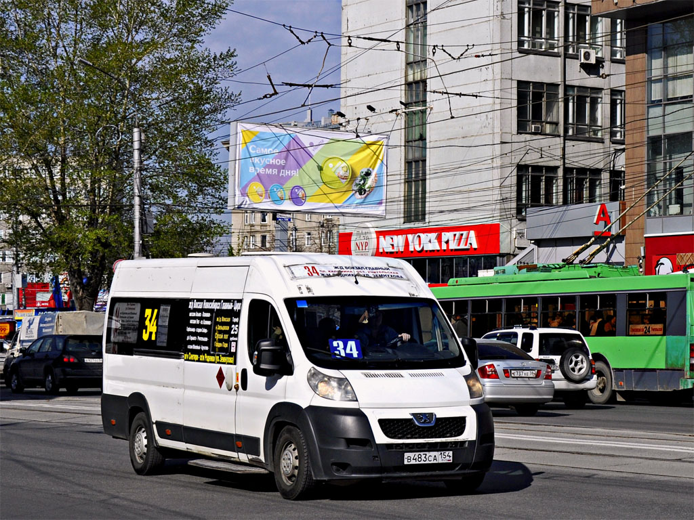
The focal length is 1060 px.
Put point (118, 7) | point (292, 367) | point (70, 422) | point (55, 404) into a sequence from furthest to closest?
point (118, 7) → point (55, 404) → point (70, 422) → point (292, 367)

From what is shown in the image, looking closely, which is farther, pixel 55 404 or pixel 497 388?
pixel 55 404

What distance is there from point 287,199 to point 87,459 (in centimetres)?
2805

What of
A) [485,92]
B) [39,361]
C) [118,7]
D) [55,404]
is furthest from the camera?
[485,92]

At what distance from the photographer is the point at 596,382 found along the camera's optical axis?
23859mm

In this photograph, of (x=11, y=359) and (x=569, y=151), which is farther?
(x=569, y=151)

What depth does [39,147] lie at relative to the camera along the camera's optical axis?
3734 cm

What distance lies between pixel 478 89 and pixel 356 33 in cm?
1025

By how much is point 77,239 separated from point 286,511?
98.9 feet

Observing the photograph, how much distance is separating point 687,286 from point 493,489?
47.4 feet

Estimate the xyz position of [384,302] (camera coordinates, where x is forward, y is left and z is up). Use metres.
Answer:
(9.86, -0.35, -0.40)

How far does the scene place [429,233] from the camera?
53781mm

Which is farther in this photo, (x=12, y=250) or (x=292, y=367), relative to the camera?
(x=12, y=250)

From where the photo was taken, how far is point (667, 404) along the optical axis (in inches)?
999

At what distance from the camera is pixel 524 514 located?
8469 millimetres

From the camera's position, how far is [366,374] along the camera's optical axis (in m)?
9.02

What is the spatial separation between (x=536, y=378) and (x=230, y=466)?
10.9 metres

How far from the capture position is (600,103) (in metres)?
54.1

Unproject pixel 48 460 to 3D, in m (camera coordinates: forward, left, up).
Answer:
(12.70, 3.58, -2.40)

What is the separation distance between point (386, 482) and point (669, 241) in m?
29.1

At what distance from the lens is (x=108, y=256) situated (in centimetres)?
3850

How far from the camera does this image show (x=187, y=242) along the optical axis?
39469mm

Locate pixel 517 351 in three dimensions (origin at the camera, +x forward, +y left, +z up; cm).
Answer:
(2050, -330, -178)
